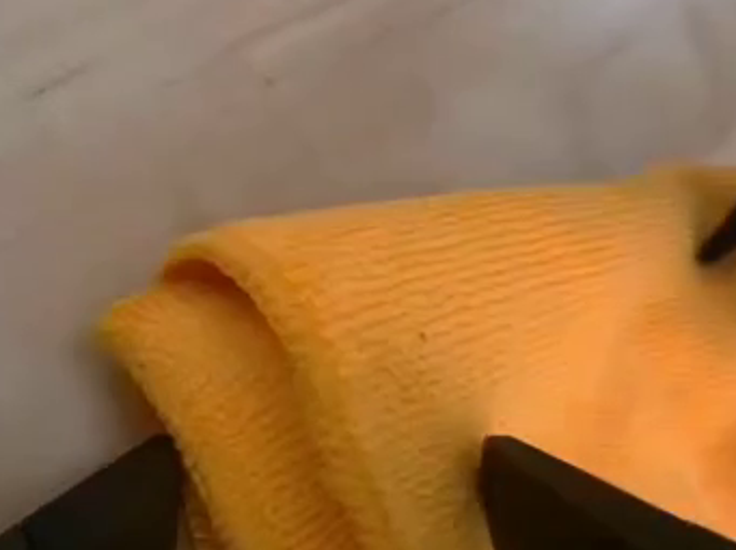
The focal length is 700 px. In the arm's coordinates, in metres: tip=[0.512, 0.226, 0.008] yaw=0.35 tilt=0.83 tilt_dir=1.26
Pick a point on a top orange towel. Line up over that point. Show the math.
Top orange towel: pixel (350, 337)
Going straight down, the gripper lands at: (341, 462)
Gap right in the image: about -0.007 m
Gap up in the image: about 0.016 m
Image right, in the arm's axes = (cos(yaw), sin(yaw)) = (cos(0.35), sin(0.35)) = (0.939, 0.343)
Image up, in the arm's axes = (-sin(yaw), cos(yaw)) = (-0.343, 0.939)
Move = gap right * image right + gap up * image up = -0.007 * (0.939, 0.343) + 0.016 * (-0.343, 0.939) = (-0.012, 0.013) m
Goal = tip + move = (0.512, 0.226) + (-0.012, 0.013) = (0.500, 0.239) m
Length of the move = sqrt((-0.012)^2 + 0.013^2) = 0.018 m
Lined up before moving (within 0.02 m)? 0.018 < 0.02, so yes
